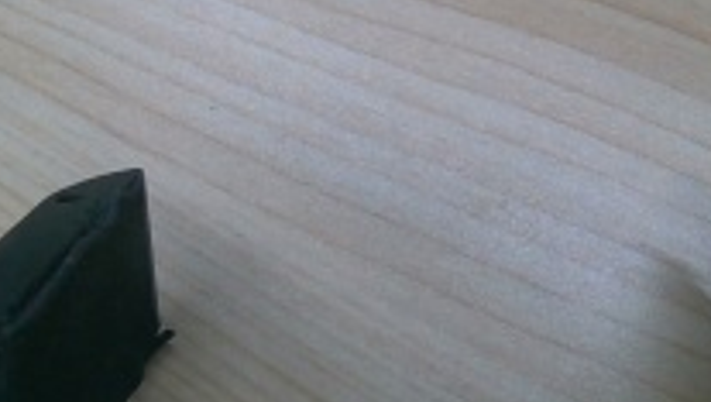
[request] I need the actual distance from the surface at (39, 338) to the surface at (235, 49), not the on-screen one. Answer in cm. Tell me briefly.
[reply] I'd say 7.2 centimetres.
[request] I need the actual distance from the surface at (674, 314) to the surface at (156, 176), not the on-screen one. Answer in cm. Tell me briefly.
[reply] I'd say 7.9 centimetres.
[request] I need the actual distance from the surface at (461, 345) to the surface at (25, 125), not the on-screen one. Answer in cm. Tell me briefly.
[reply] I'd say 7.7 centimetres.
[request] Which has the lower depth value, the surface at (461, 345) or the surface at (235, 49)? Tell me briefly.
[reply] The surface at (461, 345) is closer.
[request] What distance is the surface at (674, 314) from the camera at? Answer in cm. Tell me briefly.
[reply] I'd estimate 10.6 centimetres.
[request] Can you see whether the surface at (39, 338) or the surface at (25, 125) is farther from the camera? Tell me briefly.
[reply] The farther one is the surface at (25, 125).
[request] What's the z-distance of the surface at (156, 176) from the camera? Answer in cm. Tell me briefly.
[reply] The depth is 11.7 centimetres.
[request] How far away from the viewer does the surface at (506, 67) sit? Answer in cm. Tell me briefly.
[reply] Maybe 12.3 centimetres.
